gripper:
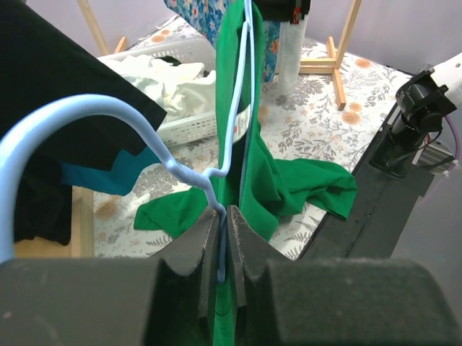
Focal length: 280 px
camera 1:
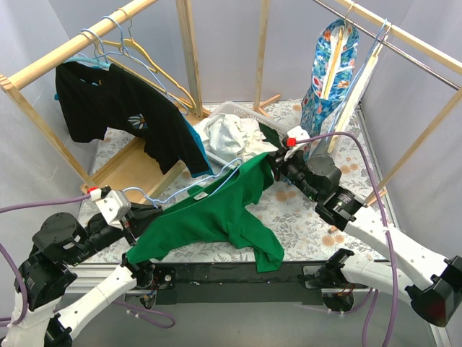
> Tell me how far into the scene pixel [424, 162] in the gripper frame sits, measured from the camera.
~57 centimetres
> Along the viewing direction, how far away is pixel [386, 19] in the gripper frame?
~72 centimetres
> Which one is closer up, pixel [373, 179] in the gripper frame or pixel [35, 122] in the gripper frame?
pixel [35, 122] in the gripper frame
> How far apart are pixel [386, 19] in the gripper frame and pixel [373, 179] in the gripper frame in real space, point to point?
~46 centimetres
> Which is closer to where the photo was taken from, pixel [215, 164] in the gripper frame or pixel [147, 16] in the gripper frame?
pixel [215, 164] in the gripper frame
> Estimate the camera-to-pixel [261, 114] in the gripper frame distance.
~66 centimetres
